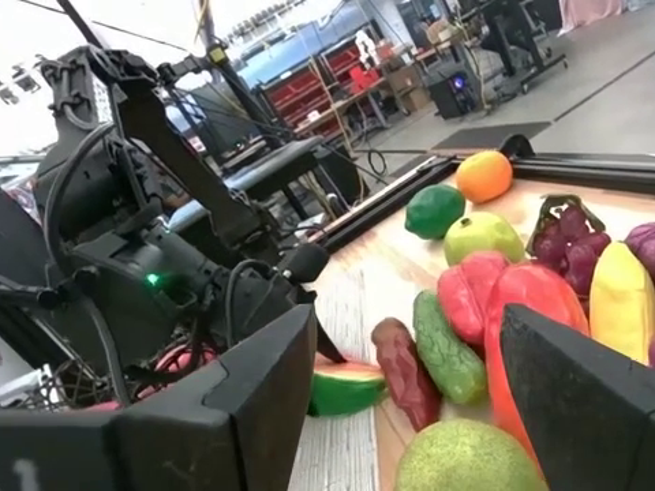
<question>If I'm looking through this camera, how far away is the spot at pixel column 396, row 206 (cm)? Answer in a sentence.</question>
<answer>The estimated depth of the spot at pixel column 396, row 206 from the camera is 77.5 centimetres.</answer>
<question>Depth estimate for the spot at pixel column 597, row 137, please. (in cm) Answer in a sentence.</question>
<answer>The range from the camera to the spot at pixel column 597, row 137 is 262.5 centimetres.</answer>
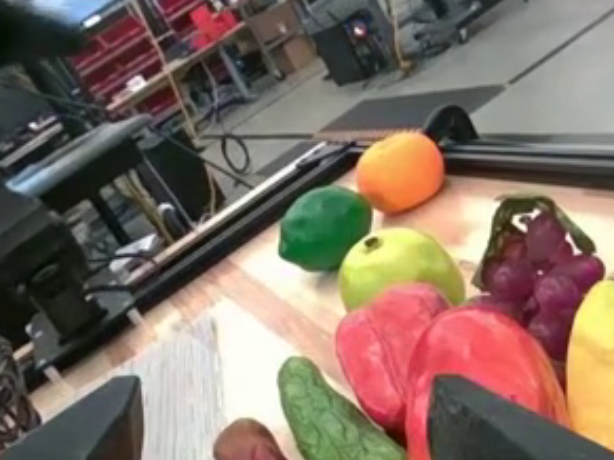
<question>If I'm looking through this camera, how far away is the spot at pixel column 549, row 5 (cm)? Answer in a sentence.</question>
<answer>The estimated depth of the spot at pixel column 549, row 5 from the camera is 428.7 centimetres.</answer>
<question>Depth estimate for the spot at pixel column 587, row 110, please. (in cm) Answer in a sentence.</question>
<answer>The range from the camera to the spot at pixel column 587, row 110 is 289.6 centimetres.</answer>
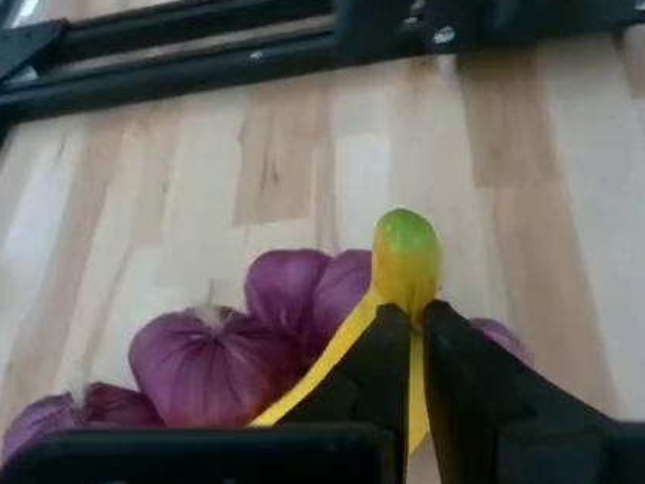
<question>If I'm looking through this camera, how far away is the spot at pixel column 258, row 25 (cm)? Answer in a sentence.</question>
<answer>The estimated depth of the spot at pixel column 258, row 25 from the camera is 35.5 centimetres.</answer>
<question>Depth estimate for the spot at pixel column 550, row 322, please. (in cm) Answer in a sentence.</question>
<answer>The range from the camera to the spot at pixel column 550, row 322 is 21.3 centimetres.</answer>
